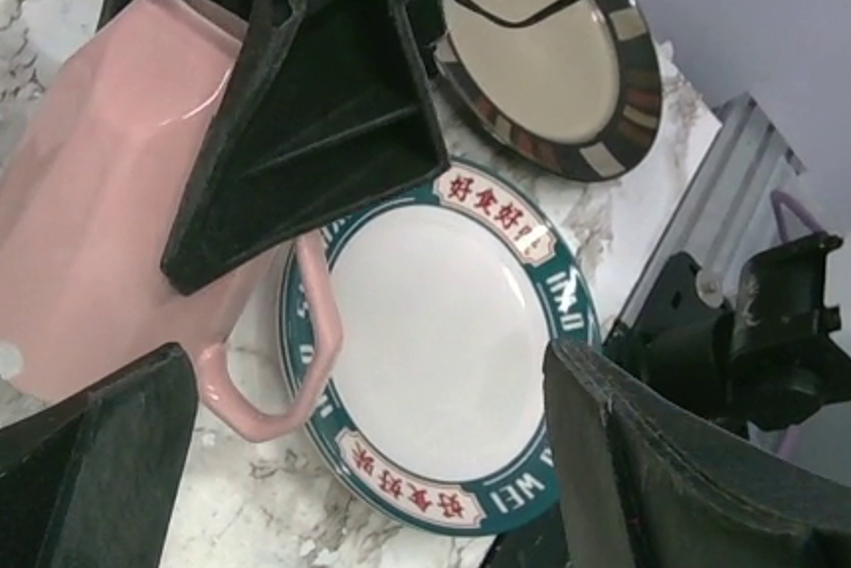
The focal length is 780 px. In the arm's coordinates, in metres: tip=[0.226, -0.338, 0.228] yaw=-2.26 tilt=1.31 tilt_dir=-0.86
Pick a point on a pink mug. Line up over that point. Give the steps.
Pink mug: at (56, 295)
Spot straight below the gripper: (107, 477)
Gap right in the picture ≈ -0.046 m
Gap up in the picture ≈ 0.031 m
Picture right, in the arm's axes = (cos(yaw), sin(yaw)) = (cos(-2.26), sin(-2.26)) = (-0.636, -0.772)
Picture up, in the arm's axes = (-sin(yaw), cos(yaw)) = (0.772, -0.636)
Move = gap right × picture right + gap up × picture up = -0.046 × (-0.636, -0.772) + 0.031 × (0.772, -0.636) = (0.053, 0.016) m
New position = tip + move = (0.226, -0.338) + (0.053, 0.016) = (0.279, -0.322) m
Distance to move = √(0.053² + 0.016²) = 0.055 m
Lined up to begin with (within 0.02 m)? 0.055 ≥ 0.02, so no
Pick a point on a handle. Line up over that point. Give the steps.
Handle: at (220, 394)
Spot straight below the gripper: (107, 477)
Gap right in the picture ≈ 0.005 m
Gap up in the picture ≈ 0.013 m
Picture right, in the arm's axes = (cos(yaw), sin(yaw)) = (cos(-2.26), sin(-2.26)) = (-0.636, -0.772)
Picture up, in the arm's axes = (-sin(yaw), cos(yaw)) = (0.772, -0.636)
Move = gap right × picture right + gap up × picture up = 0.005 × (-0.636, -0.772) + 0.013 × (0.772, -0.636) = (0.007, -0.012) m
New position = tip + move = (0.226, -0.338) + (0.007, -0.012) = (0.233, -0.350) m
Distance to move = √(0.007² + (-0.012)²) = 0.014 m
Lined up to begin with (within 0.02 m)? 0.014 < 0.02, so yes
